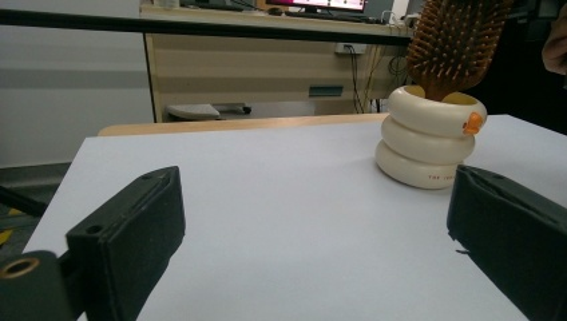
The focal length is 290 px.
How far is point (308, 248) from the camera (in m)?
0.24
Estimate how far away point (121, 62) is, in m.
1.20
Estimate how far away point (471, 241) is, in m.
0.08
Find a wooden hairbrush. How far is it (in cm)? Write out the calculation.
Location: (459, 27)
Endpoints: (416, 29), (491, 57)
Apparent size = sqrt((491 - 416)^2 + (57 - 29)^2) = 80 px
Real size: about 8.1 cm
Distance = focal length * real size / apparent size = 290 * 8.1 / 80 = 29.4 cm
